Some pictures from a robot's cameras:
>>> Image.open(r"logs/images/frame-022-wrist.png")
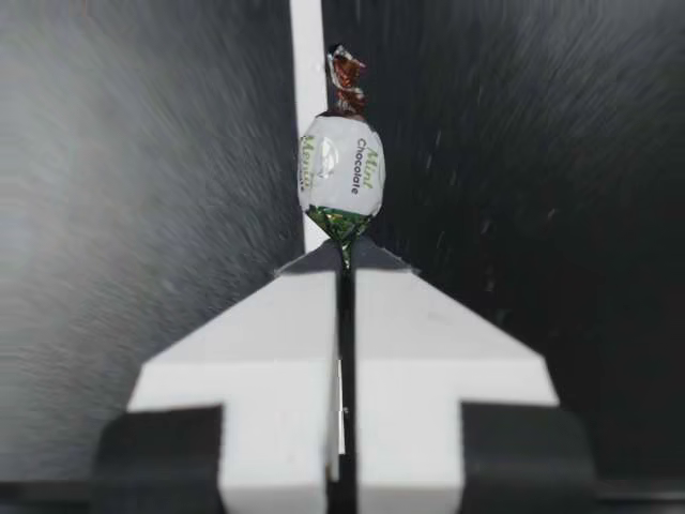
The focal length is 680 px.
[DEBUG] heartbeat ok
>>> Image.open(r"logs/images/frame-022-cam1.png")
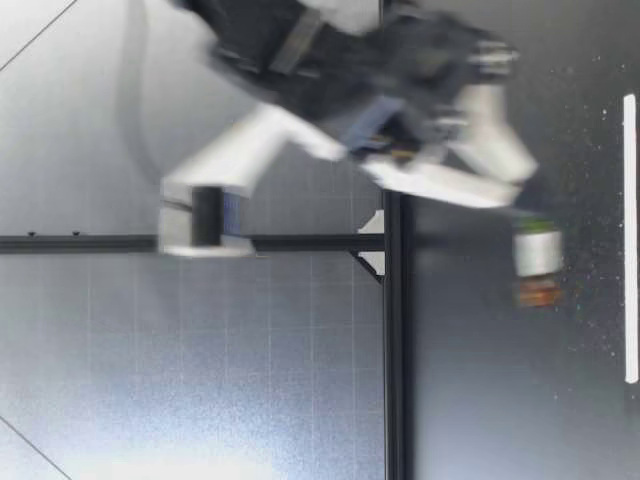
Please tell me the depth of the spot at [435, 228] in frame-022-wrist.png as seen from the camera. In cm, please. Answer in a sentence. The spot at [435, 228] in frame-022-wrist.png appears at a camera distance of 20.9 cm.
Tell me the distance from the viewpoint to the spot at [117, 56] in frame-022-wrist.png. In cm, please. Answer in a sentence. The z-distance from the camera to the spot at [117, 56] in frame-022-wrist.png is 20.6 cm.
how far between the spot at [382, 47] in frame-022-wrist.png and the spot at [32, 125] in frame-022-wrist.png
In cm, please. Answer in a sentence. The actual distance between the spot at [382, 47] in frame-022-wrist.png and the spot at [32, 125] in frame-022-wrist.png is close to 11.1 cm.
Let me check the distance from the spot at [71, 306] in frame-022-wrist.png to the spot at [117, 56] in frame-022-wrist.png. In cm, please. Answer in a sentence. Measured in 3D, the distance from the spot at [71, 306] in frame-022-wrist.png to the spot at [117, 56] in frame-022-wrist.png is 7.9 cm.
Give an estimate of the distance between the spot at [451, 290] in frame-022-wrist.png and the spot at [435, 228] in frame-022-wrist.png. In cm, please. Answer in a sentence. Going straight from the spot at [451, 290] in frame-022-wrist.png to the spot at [435, 228] in frame-022-wrist.png covers 2.0 cm.
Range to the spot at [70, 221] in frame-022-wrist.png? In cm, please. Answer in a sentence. Relative to the camera, the spot at [70, 221] in frame-022-wrist.png sits at a depth of 21.3 cm.
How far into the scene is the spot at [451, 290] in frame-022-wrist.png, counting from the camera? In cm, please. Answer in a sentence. The spot at [451, 290] in frame-022-wrist.png has a depth from the camera of 21.0 cm.
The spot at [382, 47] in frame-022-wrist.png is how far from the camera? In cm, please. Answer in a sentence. Judging by eye, the spot at [382, 47] in frame-022-wrist.png is 20.2 cm from the camera.
